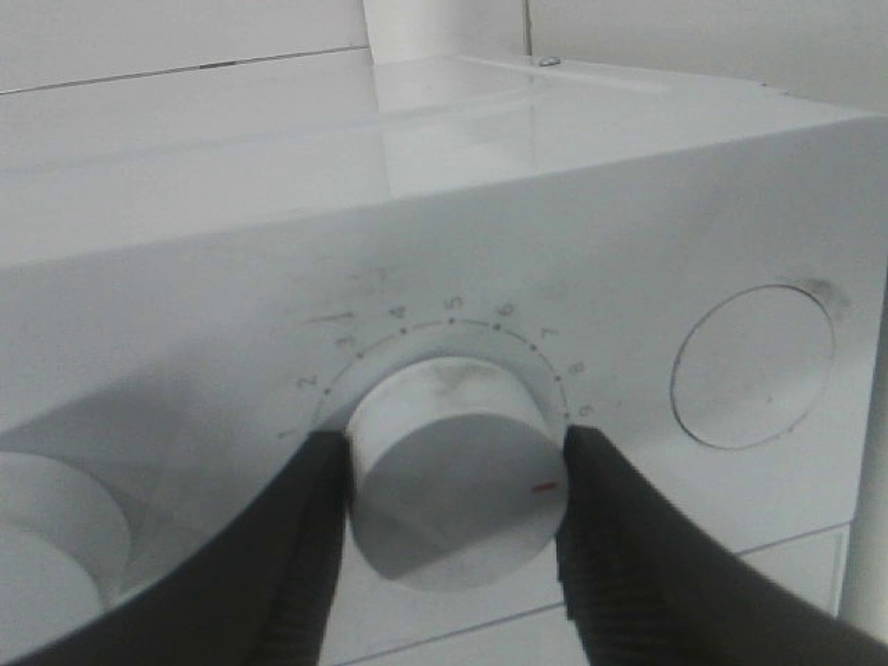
**Gripper needs to face the knob @ <461, 477>. What's the shift across and up/down in centimetres?**
0.2 cm right / 0.9 cm up

